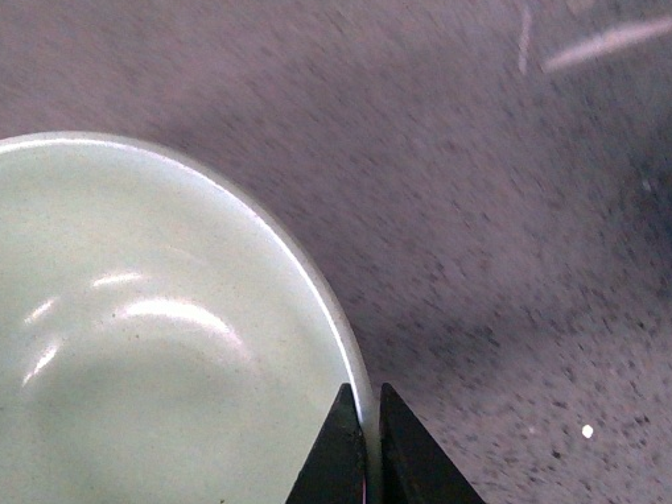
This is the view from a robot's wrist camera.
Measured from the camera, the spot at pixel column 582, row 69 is 22.8 centimeters away.
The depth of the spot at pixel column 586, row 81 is 22.6 centimeters.
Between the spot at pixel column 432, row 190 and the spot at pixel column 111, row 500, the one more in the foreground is the spot at pixel column 111, row 500.
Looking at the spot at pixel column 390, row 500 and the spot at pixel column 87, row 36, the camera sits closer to the spot at pixel column 390, row 500.
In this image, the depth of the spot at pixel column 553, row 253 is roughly 21.0 centimeters.
